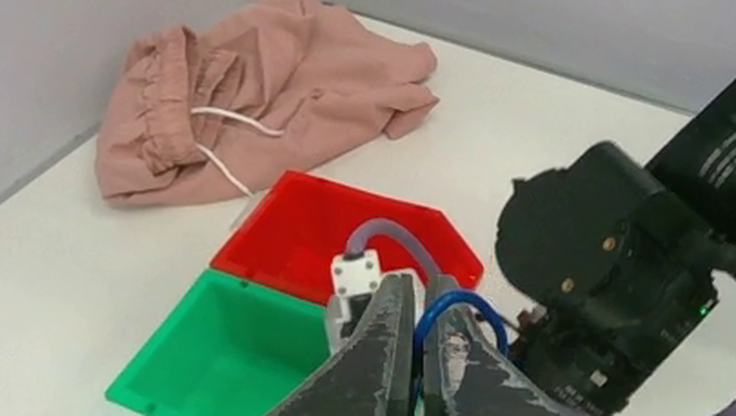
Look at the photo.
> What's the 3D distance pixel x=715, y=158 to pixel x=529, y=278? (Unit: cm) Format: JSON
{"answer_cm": 9.7}
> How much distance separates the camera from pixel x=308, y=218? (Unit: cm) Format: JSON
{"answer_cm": 67.8}
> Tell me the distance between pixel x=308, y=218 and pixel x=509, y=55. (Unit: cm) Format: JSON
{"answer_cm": 44.3}
